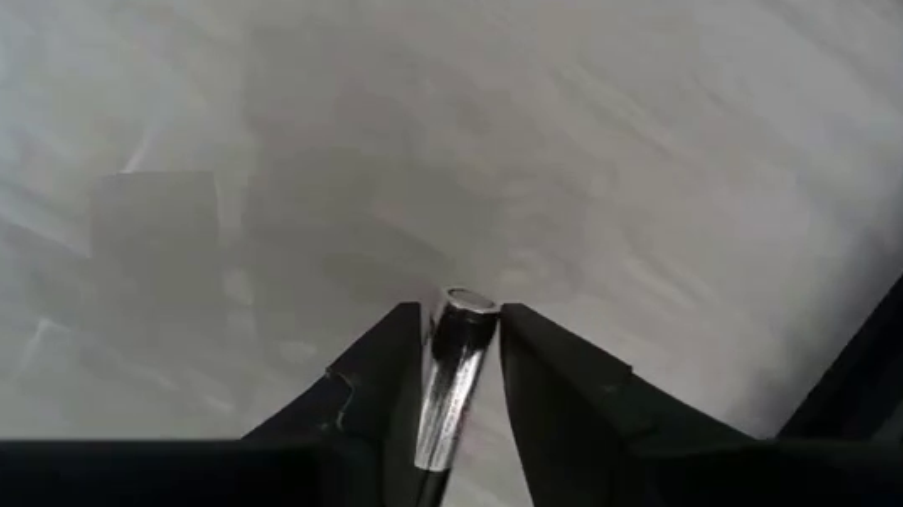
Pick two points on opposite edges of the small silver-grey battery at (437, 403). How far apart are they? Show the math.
Actual span: about 4.1 cm
Endpoints: (415, 476), (473, 292)
Apparent span = sqrt((473 - 415)^2 + (476 - 292)^2) = 193 px
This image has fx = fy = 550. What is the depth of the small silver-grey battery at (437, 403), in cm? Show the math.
Distance from the camera = focal length * actual span / apparent span = 550 * 4.1 / 193 = 11.7 cm
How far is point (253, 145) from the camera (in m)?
0.112
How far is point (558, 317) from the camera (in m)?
0.130
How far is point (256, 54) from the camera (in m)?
0.109
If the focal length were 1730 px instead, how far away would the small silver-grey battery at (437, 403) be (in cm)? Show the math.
Distance from the camera = focal length * actual span / apparent span = 1730 * 4.1 / 193 = 36.8 cm
